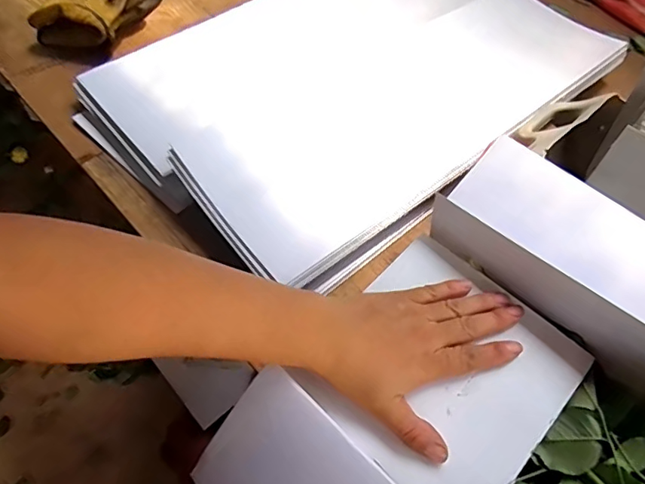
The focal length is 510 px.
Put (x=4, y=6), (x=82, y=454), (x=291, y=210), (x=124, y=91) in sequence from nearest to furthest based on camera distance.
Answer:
(x=291, y=210), (x=124, y=91), (x=4, y=6), (x=82, y=454)

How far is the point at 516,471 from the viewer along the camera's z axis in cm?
31.3

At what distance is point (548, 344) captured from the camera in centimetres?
35.6

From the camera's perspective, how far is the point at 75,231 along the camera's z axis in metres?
0.269

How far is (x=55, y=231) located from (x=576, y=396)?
1.090 feet

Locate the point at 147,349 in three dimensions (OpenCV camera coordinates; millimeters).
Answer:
(-90, 56, 272)

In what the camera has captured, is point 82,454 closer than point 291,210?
No

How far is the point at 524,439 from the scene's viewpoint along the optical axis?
323 millimetres

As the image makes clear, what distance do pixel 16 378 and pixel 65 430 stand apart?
0.204m

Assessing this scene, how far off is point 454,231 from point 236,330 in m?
0.196

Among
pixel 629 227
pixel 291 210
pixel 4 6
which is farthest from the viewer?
pixel 4 6

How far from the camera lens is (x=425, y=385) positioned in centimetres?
33.5

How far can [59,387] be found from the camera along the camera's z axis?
1.366 m

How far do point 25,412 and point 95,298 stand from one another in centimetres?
132.3

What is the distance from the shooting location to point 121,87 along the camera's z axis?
662 mm

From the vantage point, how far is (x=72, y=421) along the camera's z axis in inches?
52.54

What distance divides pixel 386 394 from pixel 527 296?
13.9 centimetres

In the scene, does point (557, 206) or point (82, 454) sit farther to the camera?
point (82, 454)

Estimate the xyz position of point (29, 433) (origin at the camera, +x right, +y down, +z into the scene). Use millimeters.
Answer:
(-724, 476, 1323)

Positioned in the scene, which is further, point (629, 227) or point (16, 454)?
point (16, 454)

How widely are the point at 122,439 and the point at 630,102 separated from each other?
1.284m

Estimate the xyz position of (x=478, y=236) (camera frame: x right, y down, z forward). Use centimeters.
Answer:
(12.3, -0.4, 38.9)

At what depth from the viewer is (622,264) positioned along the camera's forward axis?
0.346 meters
